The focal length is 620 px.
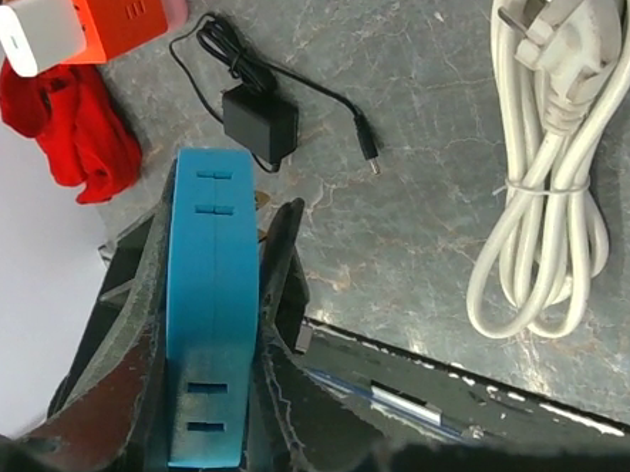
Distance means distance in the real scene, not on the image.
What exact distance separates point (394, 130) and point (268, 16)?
10.8 centimetres

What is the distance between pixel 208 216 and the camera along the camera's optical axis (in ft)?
0.395

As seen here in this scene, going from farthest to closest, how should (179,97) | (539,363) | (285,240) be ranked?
(179,97)
(539,363)
(285,240)

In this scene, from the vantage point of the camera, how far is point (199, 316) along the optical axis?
108 millimetres

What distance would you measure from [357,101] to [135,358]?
11.13 inches

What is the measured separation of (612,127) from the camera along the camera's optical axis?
27.1 centimetres

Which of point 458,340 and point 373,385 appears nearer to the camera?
point 458,340

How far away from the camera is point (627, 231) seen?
0.948 feet

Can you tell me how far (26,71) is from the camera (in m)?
0.357

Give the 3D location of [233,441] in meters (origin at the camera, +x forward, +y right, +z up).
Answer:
(0.121, -0.016, -0.041)

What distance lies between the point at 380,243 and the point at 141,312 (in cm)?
27.3

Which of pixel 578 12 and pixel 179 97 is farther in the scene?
pixel 179 97

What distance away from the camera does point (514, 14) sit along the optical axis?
24.5cm

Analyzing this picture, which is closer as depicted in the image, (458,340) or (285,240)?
(285,240)

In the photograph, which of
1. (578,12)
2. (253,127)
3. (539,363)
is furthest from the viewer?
(253,127)

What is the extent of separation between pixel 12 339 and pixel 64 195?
0.229 m

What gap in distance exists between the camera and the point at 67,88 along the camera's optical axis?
58.2 centimetres

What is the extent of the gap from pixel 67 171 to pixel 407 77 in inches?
17.75

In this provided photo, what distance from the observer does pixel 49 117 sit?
2.030ft

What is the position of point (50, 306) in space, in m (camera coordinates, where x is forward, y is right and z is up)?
(0.887, -0.404, -0.107)

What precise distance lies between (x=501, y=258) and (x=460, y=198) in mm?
49

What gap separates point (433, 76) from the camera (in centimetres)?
32.0

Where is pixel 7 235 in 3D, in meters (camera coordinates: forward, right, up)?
(0.834, -0.444, 0.002)
